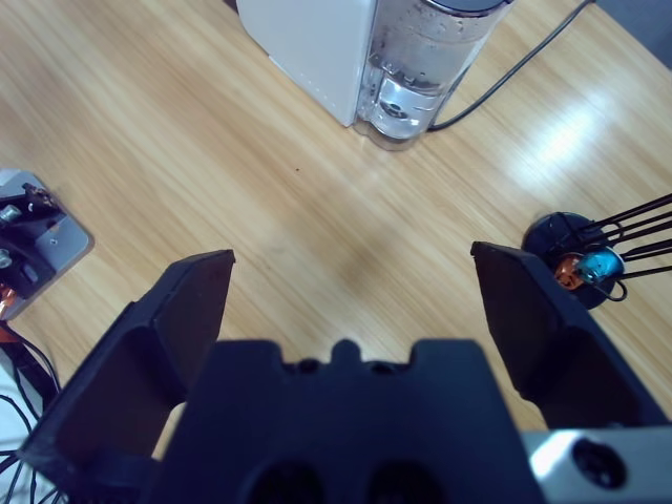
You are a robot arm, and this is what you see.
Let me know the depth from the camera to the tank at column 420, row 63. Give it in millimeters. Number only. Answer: 235
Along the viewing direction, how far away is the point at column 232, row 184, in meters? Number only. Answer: 0.327
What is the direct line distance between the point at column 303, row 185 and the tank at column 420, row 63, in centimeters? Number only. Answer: 15.7
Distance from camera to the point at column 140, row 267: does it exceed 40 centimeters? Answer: Nope.
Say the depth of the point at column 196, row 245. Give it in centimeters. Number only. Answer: 31.2
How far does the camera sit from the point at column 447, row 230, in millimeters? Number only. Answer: 343
